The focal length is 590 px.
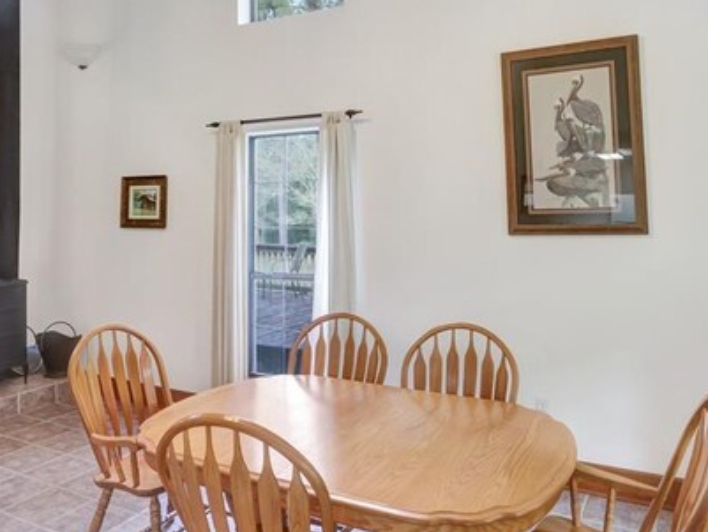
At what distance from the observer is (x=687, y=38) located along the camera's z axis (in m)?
3.06

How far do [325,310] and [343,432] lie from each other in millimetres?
1892

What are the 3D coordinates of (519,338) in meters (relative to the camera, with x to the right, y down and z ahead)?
(0.95, 0.42, 3.46)

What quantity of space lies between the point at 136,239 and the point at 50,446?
67.7 inches

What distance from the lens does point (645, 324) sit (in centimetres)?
319

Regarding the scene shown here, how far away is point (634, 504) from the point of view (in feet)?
10.5

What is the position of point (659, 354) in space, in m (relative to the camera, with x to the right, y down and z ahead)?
(1.59, 0.46, 3.17)

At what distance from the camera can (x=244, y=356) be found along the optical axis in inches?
166

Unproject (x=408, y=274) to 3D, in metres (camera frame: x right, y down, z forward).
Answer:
(0.34, 0.05, 3.72)

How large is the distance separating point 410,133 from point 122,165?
2533mm

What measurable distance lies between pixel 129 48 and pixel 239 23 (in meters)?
1.11

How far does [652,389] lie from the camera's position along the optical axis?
3195 mm

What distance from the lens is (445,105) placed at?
3.57 m

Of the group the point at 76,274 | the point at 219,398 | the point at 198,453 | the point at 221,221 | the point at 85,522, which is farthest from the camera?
the point at 76,274

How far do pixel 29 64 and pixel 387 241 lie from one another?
12.0ft

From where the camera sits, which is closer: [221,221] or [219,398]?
[219,398]

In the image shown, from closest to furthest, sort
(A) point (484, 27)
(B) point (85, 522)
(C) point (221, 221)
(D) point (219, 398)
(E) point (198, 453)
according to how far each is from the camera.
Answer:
1. (E) point (198, 453)
2. (D) point (219, 398)
3. (B) point (85, 522)
4. (A) point (484, 27)
5. (C) point (221, 221)

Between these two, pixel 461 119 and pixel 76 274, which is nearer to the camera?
pixel 461 119

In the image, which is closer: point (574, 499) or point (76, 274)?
point (574, 499)

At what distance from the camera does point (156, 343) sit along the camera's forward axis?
472 cm

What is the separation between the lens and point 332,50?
3891mm

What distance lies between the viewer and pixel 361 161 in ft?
12.5

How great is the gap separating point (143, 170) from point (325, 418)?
328 cm
